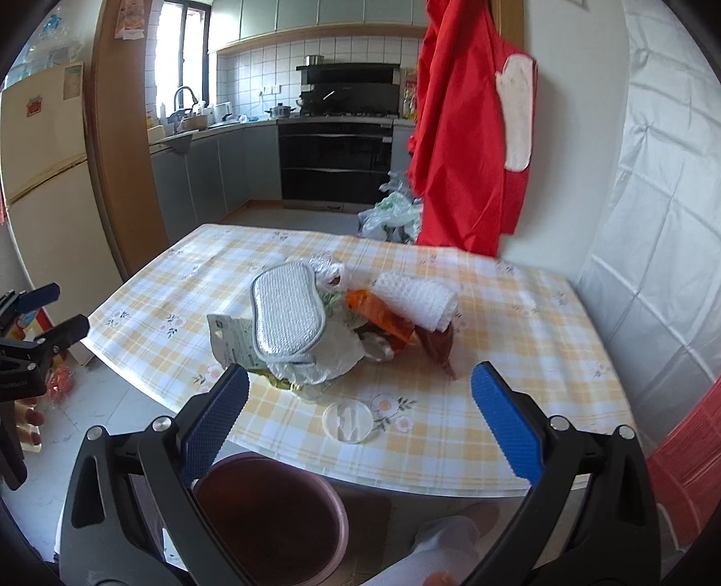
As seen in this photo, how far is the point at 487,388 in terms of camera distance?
0.316 ft

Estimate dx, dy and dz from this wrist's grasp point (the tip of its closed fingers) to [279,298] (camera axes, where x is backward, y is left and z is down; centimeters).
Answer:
(-20.0, 10.1, -2.5)

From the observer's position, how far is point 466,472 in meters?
0.28

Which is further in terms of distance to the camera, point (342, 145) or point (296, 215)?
point (296, 215)

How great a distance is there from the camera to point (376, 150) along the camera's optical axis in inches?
73.45

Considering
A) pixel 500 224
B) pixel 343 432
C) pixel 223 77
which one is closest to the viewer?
pixel 343 432

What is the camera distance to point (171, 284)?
56.6 centimetres

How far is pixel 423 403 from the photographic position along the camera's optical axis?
36.5cm

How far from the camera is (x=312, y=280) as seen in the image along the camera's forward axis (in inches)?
13.59

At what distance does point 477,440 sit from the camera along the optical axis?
31.3 cm

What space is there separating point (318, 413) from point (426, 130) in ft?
2.03

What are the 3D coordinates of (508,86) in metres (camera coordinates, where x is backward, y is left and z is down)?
(-0.423, -0.321, -0.442)

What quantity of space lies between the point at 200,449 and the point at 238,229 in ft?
2.83

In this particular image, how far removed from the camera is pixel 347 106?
6.678 feet

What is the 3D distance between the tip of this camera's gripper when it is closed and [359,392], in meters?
0.28

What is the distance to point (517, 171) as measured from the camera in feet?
1.69

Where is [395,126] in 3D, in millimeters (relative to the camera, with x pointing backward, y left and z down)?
(-1717, -241, -1148)

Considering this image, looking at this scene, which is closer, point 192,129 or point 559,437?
point 559,437

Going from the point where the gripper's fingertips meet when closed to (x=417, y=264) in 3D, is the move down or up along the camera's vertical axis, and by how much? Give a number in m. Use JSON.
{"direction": "up", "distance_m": 0.096}

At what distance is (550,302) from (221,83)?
3.21m

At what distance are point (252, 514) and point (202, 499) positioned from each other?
182 mm

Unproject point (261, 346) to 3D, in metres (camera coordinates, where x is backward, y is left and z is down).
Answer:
(-0.292, 0.112, 0.064)

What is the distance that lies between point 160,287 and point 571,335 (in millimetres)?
959

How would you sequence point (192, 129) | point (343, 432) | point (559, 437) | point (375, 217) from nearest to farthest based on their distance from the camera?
1. point (559, 437)
2. point (343, 432)
3. point (375, 217)
4. point (192, 129)

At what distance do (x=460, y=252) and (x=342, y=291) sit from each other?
1.480 ft

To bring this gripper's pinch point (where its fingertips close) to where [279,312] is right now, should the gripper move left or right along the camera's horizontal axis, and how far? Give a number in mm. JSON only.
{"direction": "left", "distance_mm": 97}

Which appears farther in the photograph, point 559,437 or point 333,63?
point 333,63
